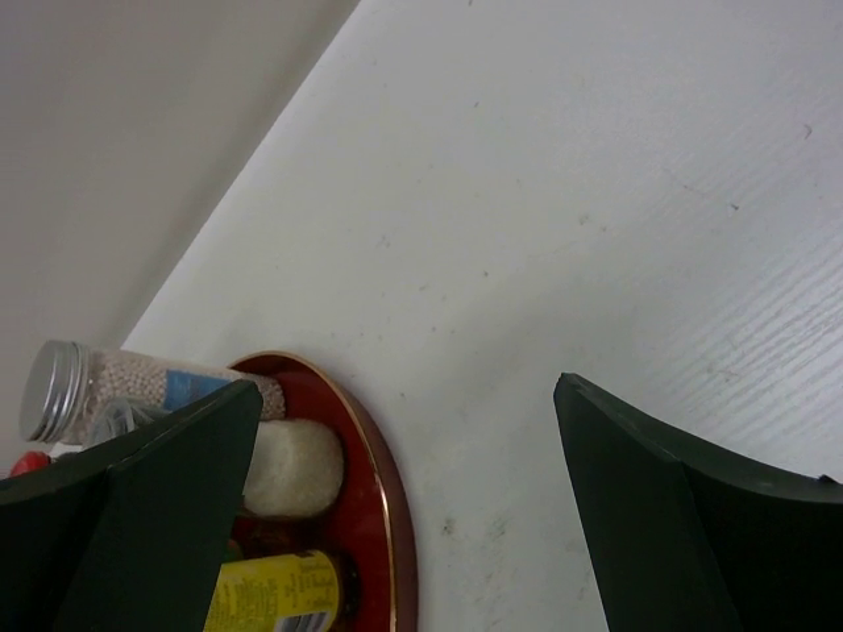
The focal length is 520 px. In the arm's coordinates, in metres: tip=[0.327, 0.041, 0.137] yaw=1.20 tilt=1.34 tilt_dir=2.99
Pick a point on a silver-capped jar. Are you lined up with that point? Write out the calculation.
Silver-capped jar: pixel (74, 381)
Going straight down, the gripper lands at: (593, 433)
Offset right in the image ≈ -0.221 m
Offset up in the image ≈ 0.038 m
Image right, in the arm's axes = (cos(yaw), sin(yaw)) = (cos(1.20), sin(1.20)) = (0.362, 0.932)
Image up, in the arm's axes = (-sin(yaw), cos(yaw)) = (-0.932, 0.362)
Move = offset right × image right + offset up × image up = -0.221 × (0.362, 0.932) + 0.038 × (-0.932, 0.362) = (-0.115, -0.192) m
Goal = tip + move = (0.327, 0.041) + (-0.115, -0.192) = (0.212, -0.151) m
Length of the move = √((-0.115)² + (-0.192)²) = 0.224 m
Lined up (within 0.02 m)? 0.224 ≥ 0.02, so no
